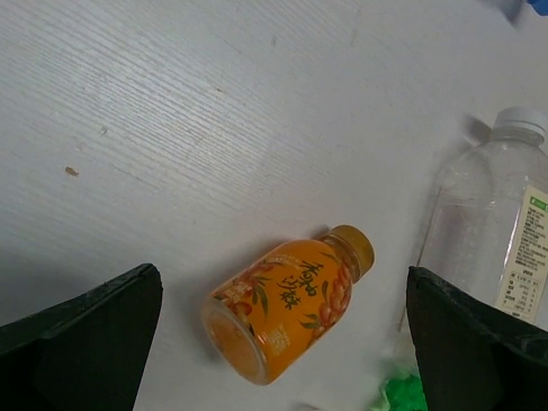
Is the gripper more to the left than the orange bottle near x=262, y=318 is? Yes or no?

No

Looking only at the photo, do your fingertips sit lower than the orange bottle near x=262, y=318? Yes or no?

No

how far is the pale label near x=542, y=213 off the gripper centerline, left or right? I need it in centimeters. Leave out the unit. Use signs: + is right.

18.6

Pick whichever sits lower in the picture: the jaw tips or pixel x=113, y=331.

Pixel x=113, y=331

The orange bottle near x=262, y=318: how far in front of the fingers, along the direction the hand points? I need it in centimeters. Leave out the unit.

3.1

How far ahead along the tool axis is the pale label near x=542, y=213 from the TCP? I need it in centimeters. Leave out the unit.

13.3

